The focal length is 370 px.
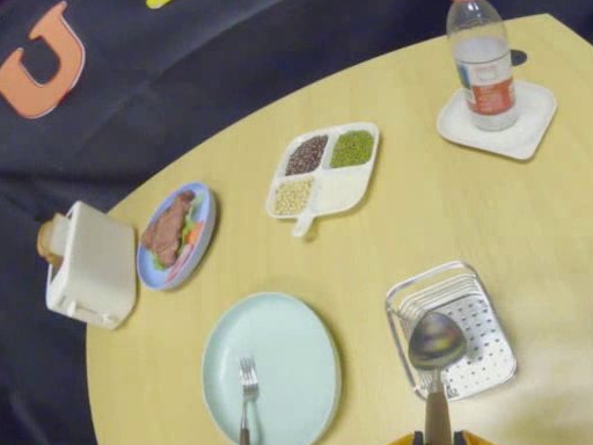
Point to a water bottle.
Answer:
(482, 56)

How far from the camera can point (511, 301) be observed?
288 millimetres

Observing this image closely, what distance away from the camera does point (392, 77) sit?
58.4 centimetres

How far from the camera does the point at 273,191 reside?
54.1 centimetres

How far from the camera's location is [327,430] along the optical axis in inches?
12.86

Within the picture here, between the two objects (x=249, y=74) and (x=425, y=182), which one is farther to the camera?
(x=249, y=74)

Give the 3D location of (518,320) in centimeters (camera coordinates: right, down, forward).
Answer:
(19.1, 9.9, 27.5)

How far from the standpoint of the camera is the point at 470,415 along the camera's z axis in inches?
10.03

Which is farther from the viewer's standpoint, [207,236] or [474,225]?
[207,236]

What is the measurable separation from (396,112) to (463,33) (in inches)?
8.66

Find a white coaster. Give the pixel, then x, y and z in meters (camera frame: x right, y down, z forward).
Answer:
[500,123], at (0.227, -0.144, 0.382)

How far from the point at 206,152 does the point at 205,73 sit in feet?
0.68

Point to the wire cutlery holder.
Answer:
[488, 345]

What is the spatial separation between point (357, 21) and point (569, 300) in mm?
714

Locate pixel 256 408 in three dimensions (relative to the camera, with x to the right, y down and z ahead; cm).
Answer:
(-6.6, 23.4, 38.3)

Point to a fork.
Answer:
(247, 417)

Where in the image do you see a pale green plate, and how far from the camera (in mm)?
[286,357], 391 mm

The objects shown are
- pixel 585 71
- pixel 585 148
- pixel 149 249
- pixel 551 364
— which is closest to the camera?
pixel 551 364

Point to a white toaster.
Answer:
[93, 267]

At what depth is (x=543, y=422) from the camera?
0.700ft

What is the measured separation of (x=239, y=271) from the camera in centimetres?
51.6

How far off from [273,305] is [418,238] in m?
0.19

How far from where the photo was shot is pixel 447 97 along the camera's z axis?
0.48 metres
